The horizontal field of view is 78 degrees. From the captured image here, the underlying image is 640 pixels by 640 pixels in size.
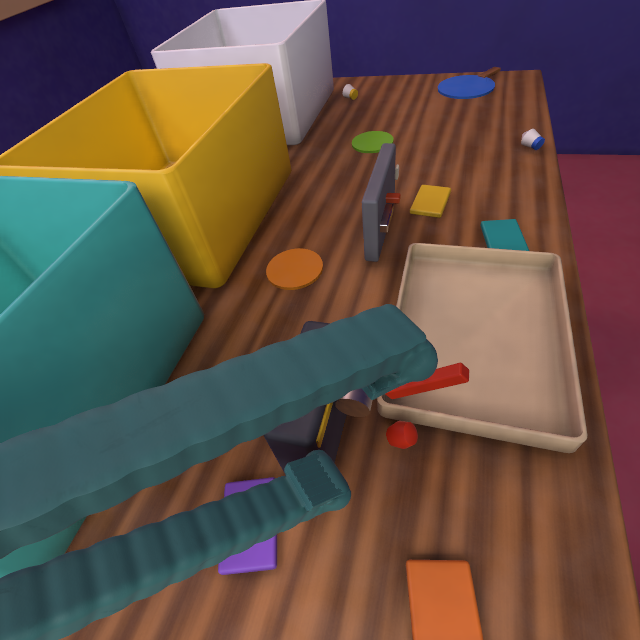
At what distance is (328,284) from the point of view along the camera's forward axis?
0.655 meters

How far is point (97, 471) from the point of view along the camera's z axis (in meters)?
0.135

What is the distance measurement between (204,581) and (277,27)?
1.307m

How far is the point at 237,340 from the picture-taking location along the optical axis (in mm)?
601

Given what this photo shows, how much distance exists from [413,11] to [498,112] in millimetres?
1281

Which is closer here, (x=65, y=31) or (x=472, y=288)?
(x=472, y=288)

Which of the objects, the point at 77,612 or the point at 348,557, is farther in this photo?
the point at 348,557

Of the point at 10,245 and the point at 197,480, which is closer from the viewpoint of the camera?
the point at 197,480

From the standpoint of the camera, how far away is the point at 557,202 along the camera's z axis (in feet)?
2.354

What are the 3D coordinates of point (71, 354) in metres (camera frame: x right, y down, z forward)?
(-0.256, 0.036, 0.405)

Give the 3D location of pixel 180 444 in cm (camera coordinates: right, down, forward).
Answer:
(-5.2, 4.7, 14.7)

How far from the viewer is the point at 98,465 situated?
0.137 meters

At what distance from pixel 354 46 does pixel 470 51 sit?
574mm

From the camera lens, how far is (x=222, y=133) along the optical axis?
0.615 meters

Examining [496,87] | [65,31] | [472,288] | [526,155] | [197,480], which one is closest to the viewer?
[197,480]

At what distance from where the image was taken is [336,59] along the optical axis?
208.6cm

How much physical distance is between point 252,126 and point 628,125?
2.172 meters

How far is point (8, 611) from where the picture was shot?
0.179m

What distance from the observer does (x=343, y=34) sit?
1.991 metres

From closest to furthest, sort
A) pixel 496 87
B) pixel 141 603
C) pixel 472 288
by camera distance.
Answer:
pixel 141 603
pixel 472 288
pixel 496 87

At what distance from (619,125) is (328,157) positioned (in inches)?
74.83

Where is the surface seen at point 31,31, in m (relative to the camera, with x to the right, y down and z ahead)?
(-1.305, -1.305, 1.773)

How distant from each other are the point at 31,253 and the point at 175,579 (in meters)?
0.619
